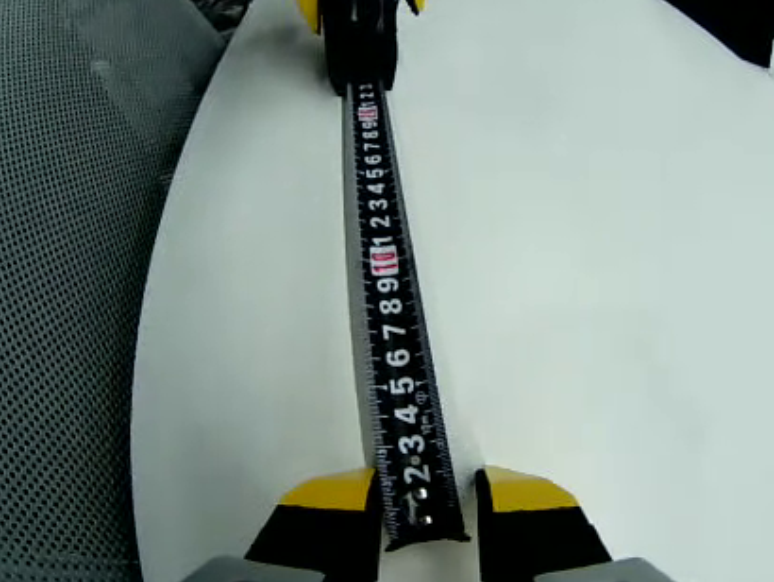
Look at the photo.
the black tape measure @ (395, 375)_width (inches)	1.0
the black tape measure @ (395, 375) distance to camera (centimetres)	13.5
